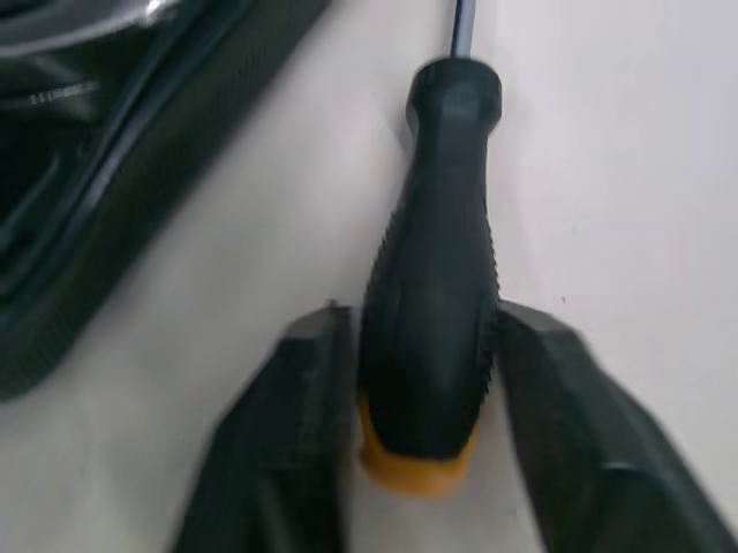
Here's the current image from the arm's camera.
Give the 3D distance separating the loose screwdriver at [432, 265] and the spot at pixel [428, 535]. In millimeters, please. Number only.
51
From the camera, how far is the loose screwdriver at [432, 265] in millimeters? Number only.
86
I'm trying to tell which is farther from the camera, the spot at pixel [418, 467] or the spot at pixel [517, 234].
spot at pixel [517, 234]
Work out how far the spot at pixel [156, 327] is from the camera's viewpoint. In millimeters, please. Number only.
99
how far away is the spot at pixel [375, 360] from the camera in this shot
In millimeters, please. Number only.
85
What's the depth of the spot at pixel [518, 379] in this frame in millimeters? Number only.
78
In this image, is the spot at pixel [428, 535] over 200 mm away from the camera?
no
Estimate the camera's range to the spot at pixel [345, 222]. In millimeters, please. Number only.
105
